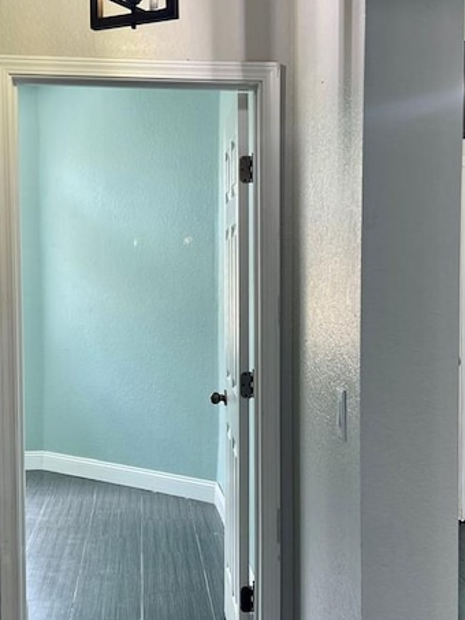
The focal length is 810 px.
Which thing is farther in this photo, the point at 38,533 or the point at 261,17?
the point at 38,533

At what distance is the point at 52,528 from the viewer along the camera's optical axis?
4.69 meters

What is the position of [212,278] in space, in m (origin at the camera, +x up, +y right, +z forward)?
(0.21, -0.13, 5.38)

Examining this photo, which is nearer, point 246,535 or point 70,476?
point 246,535

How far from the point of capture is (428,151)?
5.77 ft

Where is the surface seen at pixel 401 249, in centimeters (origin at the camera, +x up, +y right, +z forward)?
(13, 37, 177)

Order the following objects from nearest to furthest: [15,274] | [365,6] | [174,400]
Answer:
[365,6]
[15,274]
[174,400]

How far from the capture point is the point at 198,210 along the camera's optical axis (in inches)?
212

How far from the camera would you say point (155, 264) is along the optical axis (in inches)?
219

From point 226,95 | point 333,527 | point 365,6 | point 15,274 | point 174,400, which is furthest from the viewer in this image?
point 174,400

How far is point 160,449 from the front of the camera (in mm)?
5531

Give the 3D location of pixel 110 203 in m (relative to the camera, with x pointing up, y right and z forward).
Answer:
(0.76, -0.87, 5.79)

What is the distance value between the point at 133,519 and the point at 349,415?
3267 mm

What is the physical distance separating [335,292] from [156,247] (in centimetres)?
364

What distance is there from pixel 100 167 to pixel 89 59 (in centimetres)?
335

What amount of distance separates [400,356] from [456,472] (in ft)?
0.97

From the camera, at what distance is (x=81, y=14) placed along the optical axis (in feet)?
8.28

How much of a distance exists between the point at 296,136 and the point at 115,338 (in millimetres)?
3477

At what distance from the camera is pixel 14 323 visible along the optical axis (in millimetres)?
2584

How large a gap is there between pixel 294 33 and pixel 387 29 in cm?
88

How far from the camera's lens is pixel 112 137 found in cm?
575

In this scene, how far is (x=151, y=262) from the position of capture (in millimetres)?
5584

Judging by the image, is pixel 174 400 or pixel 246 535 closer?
pixel 246 535
